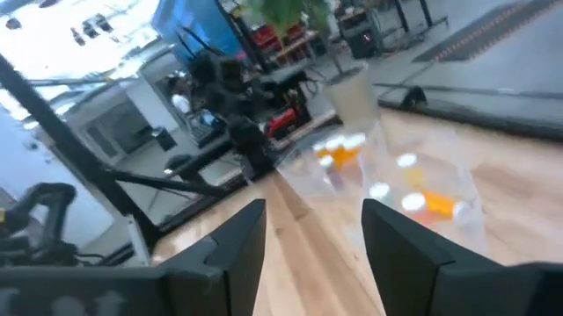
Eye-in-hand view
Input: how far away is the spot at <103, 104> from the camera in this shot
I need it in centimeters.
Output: That's 411.6 cm.
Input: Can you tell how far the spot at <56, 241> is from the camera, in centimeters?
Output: The depth is 76.0 cm.
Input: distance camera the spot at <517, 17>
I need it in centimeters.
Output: I'd say 287.4 cm.
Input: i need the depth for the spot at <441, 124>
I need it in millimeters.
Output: The spot at <441, 124> sits about 569 mm away.
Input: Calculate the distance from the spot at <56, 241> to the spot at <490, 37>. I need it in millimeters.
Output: About 3650 mm, straight-line.
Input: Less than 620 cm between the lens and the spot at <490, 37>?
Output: Yes
